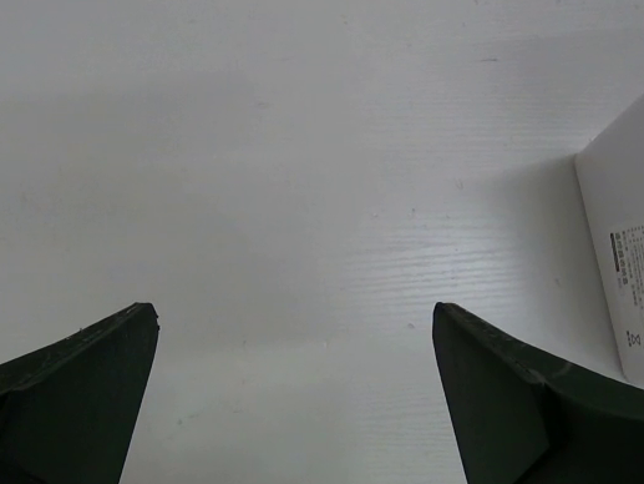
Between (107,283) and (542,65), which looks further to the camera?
(542,65)

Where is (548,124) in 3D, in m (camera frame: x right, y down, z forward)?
(0.142, -0.073, 0.309)

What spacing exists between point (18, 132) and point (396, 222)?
0.796 feet

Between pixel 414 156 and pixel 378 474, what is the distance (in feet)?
0.605

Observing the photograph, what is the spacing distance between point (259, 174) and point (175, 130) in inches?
2.41

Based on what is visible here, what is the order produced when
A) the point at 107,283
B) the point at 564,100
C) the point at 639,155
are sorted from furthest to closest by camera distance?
the point at 564,100, the point at 107,283, the point at 639,155

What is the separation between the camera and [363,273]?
283 mm

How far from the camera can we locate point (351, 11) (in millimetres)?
327

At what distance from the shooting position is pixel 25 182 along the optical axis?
0.294 metres

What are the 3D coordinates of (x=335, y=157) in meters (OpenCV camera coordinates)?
(0.008, -0.051, 0.301)

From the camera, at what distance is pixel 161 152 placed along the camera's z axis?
0.300m

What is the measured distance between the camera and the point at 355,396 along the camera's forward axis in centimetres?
26.6

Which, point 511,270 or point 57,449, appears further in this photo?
point 511,270

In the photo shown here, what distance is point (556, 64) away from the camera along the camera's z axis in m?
0.320

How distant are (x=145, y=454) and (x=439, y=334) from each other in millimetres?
195

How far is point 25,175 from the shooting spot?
29.5 cm

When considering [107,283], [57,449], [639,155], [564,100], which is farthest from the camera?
[564,100]

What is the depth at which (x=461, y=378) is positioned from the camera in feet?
0.396

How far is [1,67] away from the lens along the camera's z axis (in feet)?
1.027

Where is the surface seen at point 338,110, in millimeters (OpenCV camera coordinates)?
(10, -82, 309)

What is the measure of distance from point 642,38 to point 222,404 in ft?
1.151

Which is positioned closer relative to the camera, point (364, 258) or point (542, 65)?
point (364, 258)

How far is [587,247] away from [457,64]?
13.9cm
